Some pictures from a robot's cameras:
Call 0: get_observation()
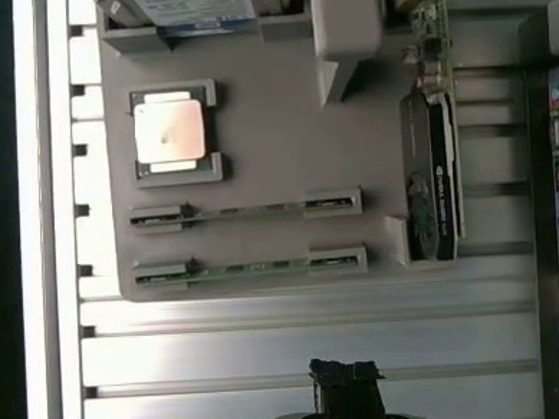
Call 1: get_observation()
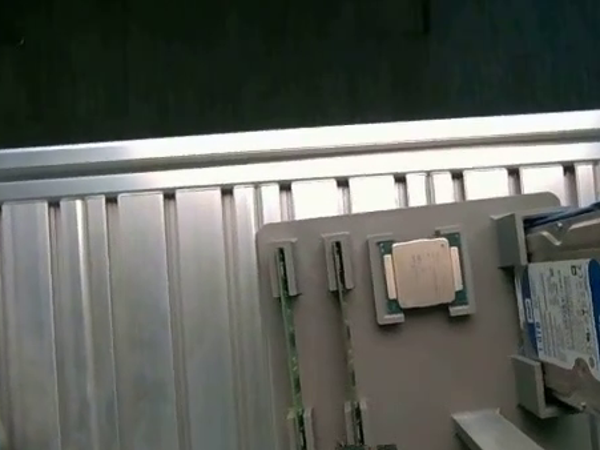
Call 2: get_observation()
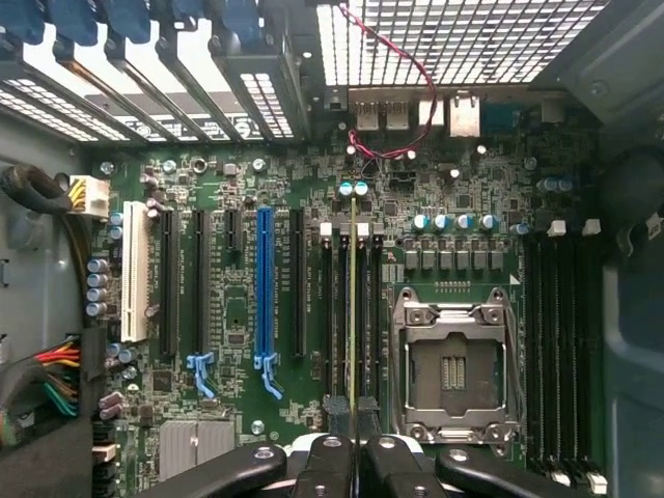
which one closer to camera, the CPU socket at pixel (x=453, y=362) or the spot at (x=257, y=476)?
The spot at (x=257, y=476) is the nearer one.
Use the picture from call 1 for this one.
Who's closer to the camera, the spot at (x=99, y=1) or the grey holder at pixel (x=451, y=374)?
The grey holder at pixel (x=451, y=374) is nearer.
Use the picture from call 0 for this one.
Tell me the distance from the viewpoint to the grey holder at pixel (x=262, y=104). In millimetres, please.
Roughly 367 mm from the viewpoint.
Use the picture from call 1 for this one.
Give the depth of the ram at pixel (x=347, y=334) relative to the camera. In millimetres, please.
The ram at pixel (x=347, y=334) sits about 340 mm away.
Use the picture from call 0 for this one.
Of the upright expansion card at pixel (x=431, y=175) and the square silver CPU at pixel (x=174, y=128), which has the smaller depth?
The upright expansion card sits closer.
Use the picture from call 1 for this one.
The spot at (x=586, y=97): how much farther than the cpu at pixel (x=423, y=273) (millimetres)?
898 mm more distance.
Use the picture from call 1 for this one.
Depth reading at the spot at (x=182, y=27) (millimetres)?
That's 1289 mm.
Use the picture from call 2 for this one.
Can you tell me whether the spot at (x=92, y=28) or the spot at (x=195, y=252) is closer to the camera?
The closer one is the spot at (x=92, y=28).
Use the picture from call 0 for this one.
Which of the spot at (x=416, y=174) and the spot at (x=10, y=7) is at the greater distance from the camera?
The spot at (x=10, y=7).
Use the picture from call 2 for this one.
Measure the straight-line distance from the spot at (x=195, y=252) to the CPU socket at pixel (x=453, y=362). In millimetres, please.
My estimate is 173 mm.
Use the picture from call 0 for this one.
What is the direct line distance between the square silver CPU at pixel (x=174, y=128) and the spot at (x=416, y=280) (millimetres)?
185 mm
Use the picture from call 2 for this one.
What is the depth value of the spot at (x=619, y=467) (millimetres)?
The camera is 236 mm from the spot at (x=619, y=467).
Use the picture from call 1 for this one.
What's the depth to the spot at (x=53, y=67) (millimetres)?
The depth is 1283 mm.
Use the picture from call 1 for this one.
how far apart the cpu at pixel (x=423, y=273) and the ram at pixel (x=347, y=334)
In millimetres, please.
~64 mm
